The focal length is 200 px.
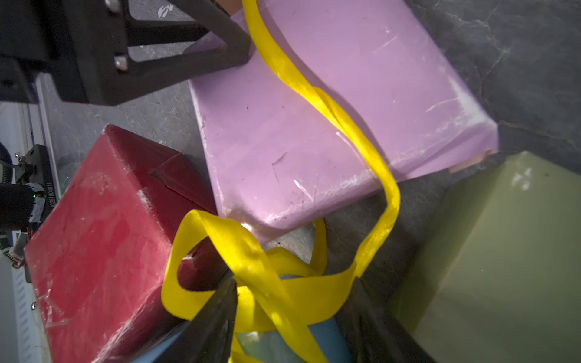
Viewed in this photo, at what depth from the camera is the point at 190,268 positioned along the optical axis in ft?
0.421

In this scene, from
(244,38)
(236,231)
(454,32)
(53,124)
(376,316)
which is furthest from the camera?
(53,124)

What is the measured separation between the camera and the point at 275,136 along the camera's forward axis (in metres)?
0.109

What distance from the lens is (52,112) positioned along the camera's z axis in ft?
1.169

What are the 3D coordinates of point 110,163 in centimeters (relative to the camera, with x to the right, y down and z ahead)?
(-14.0, -0.9, 15.7)

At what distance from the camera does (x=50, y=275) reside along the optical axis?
160 mm

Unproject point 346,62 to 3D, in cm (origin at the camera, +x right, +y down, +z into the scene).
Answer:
(2.8, -5.4, 10.3)

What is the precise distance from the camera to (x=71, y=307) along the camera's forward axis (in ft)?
0.477

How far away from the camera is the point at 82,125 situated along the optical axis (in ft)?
1.044

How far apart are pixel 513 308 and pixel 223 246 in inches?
4.70

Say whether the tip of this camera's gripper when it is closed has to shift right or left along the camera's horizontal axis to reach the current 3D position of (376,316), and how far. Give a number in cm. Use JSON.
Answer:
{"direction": "right", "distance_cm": 2.9}

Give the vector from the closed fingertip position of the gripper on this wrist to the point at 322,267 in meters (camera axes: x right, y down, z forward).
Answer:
(0.023, 0.015, 0.063)

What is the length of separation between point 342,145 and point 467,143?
0.052m

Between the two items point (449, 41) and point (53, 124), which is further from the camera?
point (53, 124)

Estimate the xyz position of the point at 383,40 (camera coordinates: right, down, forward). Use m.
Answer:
(0.045, -0.062, 0.099)

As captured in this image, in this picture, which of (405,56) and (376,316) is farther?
(405,56)

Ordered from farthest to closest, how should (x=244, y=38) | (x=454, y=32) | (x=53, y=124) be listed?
(x=53, y=124), (x=454, y=32), (x=244, y=38)

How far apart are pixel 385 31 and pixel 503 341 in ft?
0.437

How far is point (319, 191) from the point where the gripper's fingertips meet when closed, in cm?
4.5

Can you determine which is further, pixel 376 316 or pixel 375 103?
pixel 375 103

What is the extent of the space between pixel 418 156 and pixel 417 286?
6.8 centimetres

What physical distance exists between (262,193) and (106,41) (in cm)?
8.4

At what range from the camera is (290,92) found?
0.363 feet

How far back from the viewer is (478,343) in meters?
0.081

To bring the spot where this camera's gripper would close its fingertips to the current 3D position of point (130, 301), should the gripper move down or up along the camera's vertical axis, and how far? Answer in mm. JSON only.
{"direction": "down", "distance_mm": 22}

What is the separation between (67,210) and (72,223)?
0.051 ft

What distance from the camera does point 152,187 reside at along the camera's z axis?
5.79 inches
